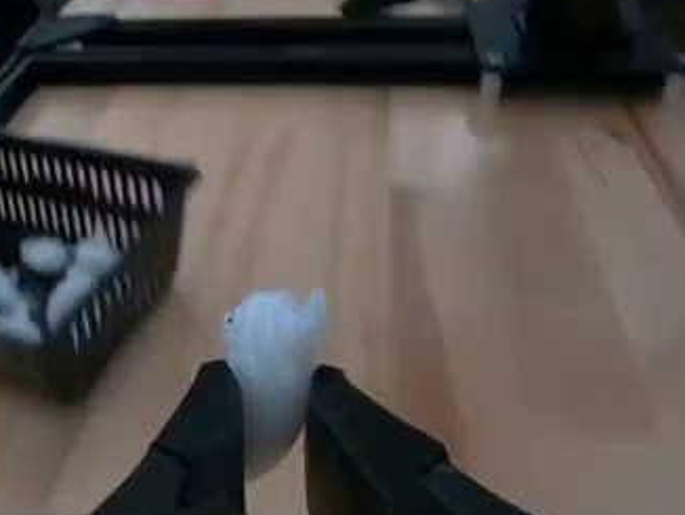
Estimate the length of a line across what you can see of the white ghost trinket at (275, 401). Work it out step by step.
Physical span ~ 2.8 cm
Endpoints: (275, 291), (275, 463)
Span in pixels = 463 - 291 = 172 px
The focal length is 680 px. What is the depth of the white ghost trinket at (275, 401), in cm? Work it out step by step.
Depth = focal length * physical span / span in pixels = 680 * 2.8 / 172 = 11.1 cm
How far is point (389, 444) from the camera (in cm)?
7.9
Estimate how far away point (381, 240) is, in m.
0.329
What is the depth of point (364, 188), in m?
0.362
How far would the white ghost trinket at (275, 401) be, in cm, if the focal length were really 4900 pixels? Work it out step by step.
Depth = focal length * physical span / span in pixels = 4900 * 2.8 / 172 = 79.8 cm
